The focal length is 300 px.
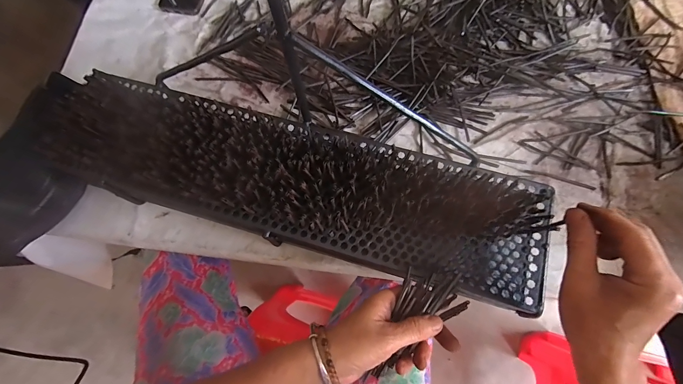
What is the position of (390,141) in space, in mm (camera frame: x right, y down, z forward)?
(73, -77, 456)

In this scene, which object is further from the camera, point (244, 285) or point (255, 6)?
point (244, 285)

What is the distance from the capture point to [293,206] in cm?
33.3

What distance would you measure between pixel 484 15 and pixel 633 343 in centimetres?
48.9

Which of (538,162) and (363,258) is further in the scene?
(538,162)

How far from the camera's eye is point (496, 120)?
46.6cm

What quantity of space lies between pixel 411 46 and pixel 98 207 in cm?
52.4

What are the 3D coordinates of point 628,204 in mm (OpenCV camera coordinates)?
(398, 18, 421)

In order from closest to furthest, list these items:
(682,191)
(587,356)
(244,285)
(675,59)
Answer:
(587,356), (682,191), (675,59), (244,285)

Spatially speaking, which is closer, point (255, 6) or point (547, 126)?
point (547, 126)

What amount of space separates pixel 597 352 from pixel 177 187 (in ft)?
1.335

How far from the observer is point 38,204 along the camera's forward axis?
1.288 feet

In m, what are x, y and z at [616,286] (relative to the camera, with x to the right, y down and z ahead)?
(0.204, 0.070, 0.225)

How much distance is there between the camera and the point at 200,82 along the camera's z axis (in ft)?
1.655

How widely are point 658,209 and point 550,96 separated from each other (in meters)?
0.212

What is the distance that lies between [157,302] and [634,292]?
1.787 ft

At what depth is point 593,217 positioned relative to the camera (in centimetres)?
25.0

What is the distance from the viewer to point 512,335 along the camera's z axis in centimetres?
90.8

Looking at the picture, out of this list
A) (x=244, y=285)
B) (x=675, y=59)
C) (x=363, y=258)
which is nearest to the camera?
(x=363, y=258)

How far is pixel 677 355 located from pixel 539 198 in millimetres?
439

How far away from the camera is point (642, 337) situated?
0.225 metres

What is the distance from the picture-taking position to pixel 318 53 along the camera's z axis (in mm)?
261

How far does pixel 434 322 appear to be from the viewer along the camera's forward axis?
28.8cm
